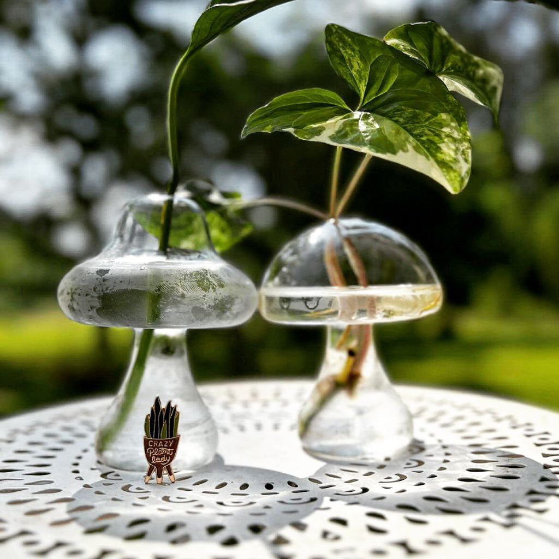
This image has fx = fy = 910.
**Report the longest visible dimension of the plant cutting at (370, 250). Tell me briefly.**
About 16cm.

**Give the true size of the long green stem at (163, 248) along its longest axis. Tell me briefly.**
15cm.

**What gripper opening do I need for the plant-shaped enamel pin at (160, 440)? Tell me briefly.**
Close to 1cm.

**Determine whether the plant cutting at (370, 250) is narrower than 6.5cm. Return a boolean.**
false

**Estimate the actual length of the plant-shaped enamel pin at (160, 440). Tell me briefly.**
Estimated 3cm.

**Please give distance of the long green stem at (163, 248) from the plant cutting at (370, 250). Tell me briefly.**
Around 8cm.

